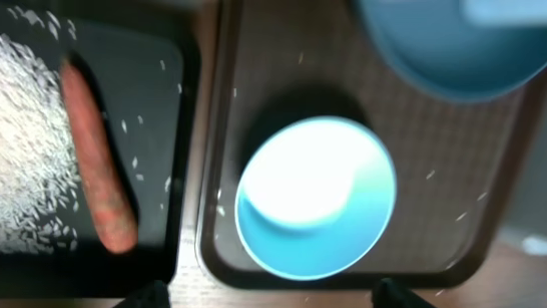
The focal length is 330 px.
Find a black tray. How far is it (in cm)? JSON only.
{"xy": [131, 38], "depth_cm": 21.4}
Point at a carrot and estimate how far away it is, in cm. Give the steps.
Location: (111, 212)
Endpoints: (62, 64), (124, 252)
Apparent size = sqrt((124 - 62)**2 + (252 - 64)**2) = 198 px
Physical size ~ 12.8 cm
Depth = focal length * physical size / apparent size = 330 * 12.8 / 198 = 21.3 cm
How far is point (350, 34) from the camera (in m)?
0.249
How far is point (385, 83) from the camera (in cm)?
26.7
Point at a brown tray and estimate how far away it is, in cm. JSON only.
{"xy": [303, 69], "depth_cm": 24.7}
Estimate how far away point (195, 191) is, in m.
0.251
